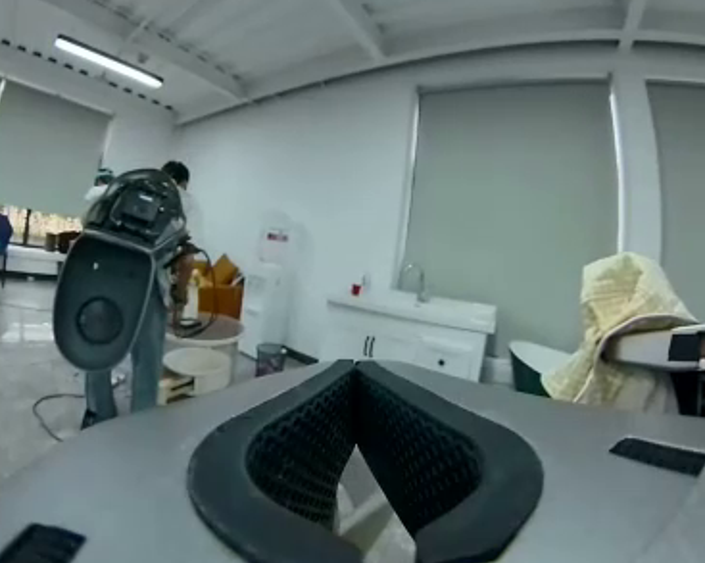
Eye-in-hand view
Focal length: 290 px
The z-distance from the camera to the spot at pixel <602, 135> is 4.9ft.
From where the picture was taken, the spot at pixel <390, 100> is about 7.1ft away.
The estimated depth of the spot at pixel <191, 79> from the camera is 9.1ft.
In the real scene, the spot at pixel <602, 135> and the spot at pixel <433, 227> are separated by 4.7ft, point to point.
